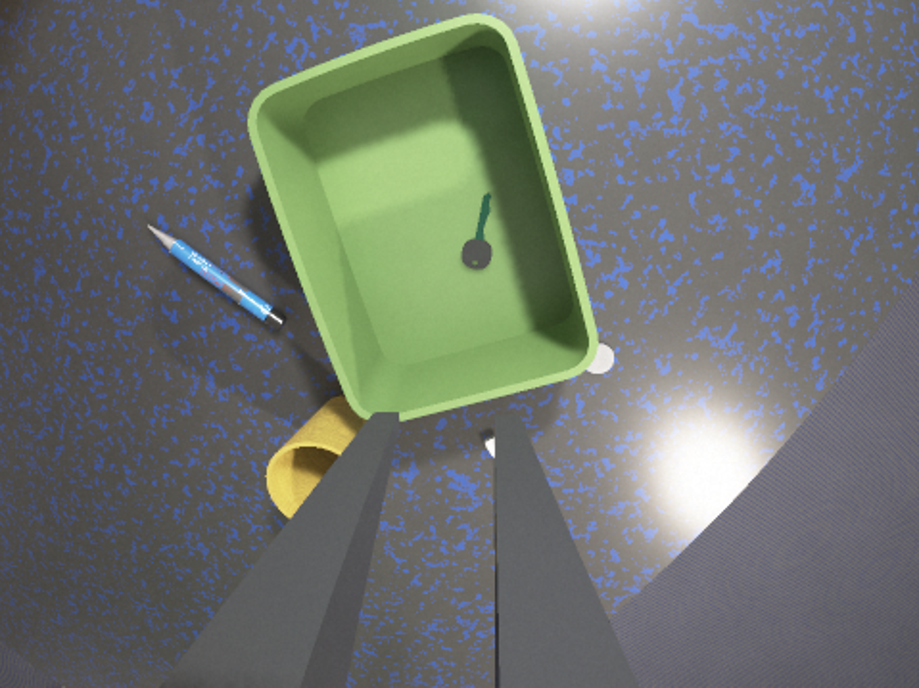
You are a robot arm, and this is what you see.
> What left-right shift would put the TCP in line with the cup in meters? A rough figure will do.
0.12 metres to the left, more or less.
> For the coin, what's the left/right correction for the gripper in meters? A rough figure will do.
Should be 0.09 metres to the right.
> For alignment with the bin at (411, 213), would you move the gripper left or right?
Left, judging by the image.
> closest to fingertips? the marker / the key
The key is the nearer one.
